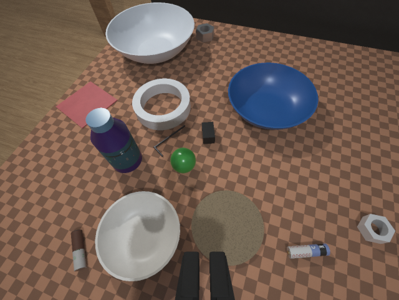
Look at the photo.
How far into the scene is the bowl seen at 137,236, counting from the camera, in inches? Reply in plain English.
Relative to the camera, the bowl seen at 137,236 sits at a depth of 12.1in.

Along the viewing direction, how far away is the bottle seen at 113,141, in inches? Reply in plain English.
The bottle seen at 113,141 is at a depth of 11.4in.

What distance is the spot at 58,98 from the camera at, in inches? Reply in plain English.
Along the camera's viewing axis, the spot at 58,98 is 55.0in out.

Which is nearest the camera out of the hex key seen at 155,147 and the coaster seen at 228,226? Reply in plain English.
Of the hex key seen at 155,147 and the coaster seen at 228,226, the one in front from the camera's view is the coaster.

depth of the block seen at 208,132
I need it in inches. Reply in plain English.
The block seen at 208,132 lies at roughly 14.5in from the camera.

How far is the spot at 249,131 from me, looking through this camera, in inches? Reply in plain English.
From where the picture was taken, the spot at 249,131 is about 15.4in away.

